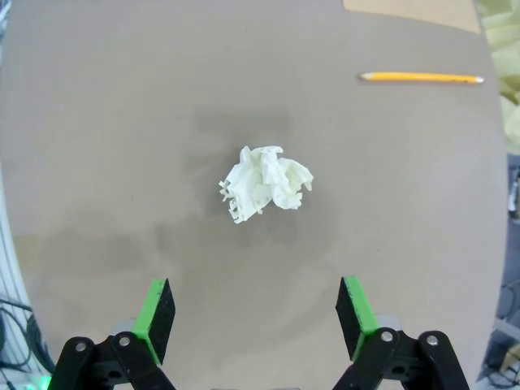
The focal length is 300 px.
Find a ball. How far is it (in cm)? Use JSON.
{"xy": [264, 183], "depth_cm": 23.2}
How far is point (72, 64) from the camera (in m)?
0.22
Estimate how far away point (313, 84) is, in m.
0.25
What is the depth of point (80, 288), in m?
0.25
